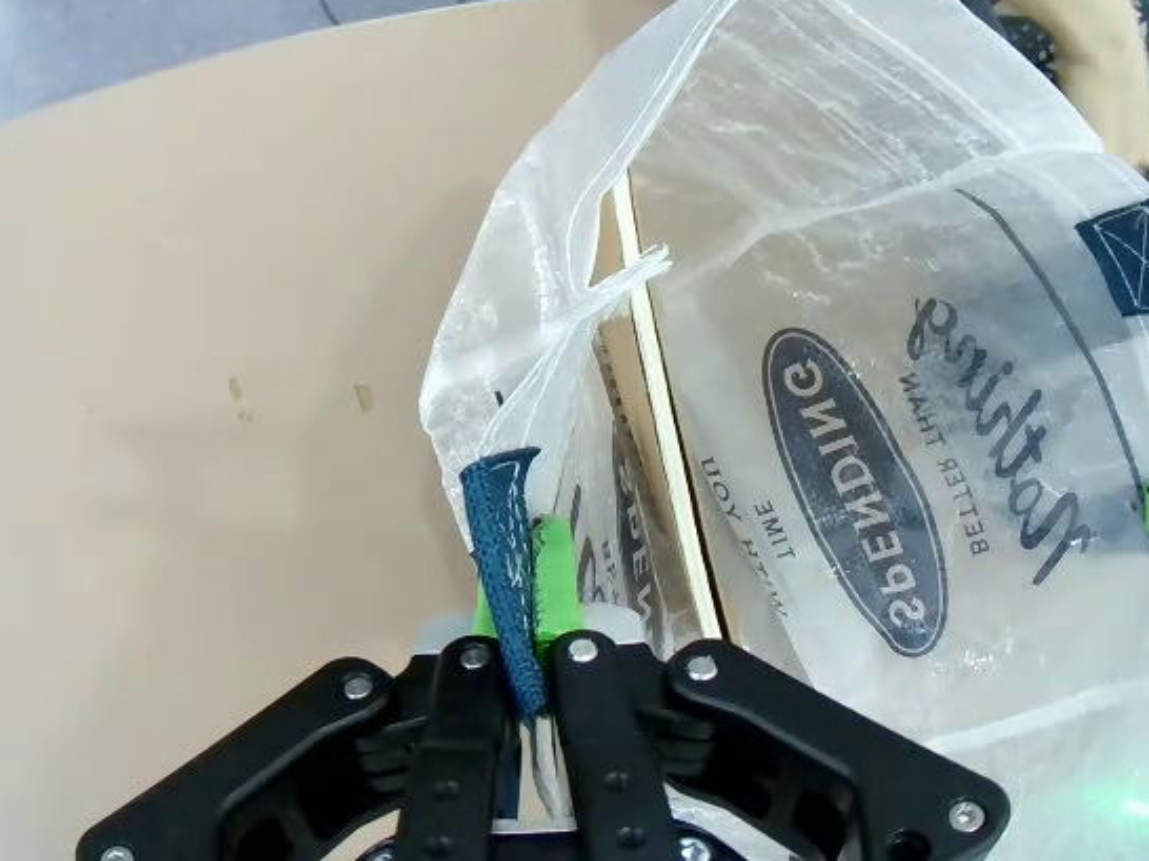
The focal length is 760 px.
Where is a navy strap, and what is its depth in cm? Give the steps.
Position in the image: (493, 481)
Edge pixels: (499, 456), (506, 671)
Size in the image = sqrt((506 - 499)^2 + (671 - 456)^2) = 215 px
Real size: about 3.5 cm
Depth = focal length * real size / size in the image = 760 * 3.5 / 215 = 12.4 cm
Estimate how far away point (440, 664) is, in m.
0.110
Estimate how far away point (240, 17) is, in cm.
122.2
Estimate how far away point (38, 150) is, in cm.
30.4
